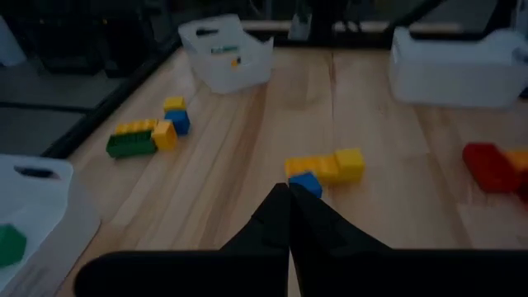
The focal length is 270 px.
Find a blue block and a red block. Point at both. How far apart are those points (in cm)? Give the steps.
Blue block: at (310, 181), depth ~ 30.2 cm
Red block: at (497, 178), depth ~ 30.1 cm
Gap in the image plane ~ 21.3 cm
Depth gap = 30.2 - 30.1 = 0.1 cm
Total distance = sqrt(gap in the image plane**2 + depth gap**2) = sqrt(21.3**2 + 0.1**2) = 21.3 cm
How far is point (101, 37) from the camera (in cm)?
221.1
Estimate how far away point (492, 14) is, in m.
0.55
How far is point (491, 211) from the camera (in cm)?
29.5
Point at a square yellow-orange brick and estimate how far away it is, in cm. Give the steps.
Position in the image: (163, 136)
Edge pixels: (164, 120), (164, 149)
Span in the image = 149 - 120 = 29 px
Real span ~ 4.3 cm
Depth = focal length * real span / span in the image = 270 * 4.3 / 29 = 40.0 cm
